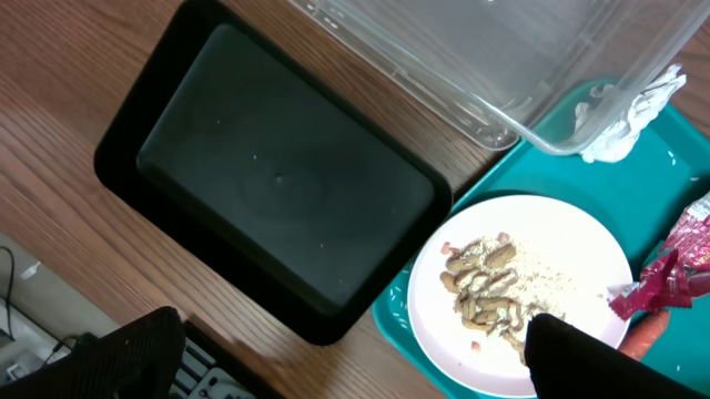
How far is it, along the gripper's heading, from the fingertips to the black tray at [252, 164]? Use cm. 24.4
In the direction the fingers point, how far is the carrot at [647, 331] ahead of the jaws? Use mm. 155
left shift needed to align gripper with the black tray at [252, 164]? yep
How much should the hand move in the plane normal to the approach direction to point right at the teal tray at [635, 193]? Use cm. right 23.8, then down 5.6
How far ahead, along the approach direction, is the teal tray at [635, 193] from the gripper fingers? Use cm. 20.5
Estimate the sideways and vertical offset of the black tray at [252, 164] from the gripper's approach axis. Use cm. left 9.6, then down 4.5
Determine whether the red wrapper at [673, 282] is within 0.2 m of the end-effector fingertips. nope
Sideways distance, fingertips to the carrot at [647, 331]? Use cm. right 25.0
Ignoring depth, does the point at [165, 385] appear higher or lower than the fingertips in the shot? lower
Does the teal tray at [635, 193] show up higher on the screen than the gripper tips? yep
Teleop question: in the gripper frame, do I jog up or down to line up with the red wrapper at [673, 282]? down
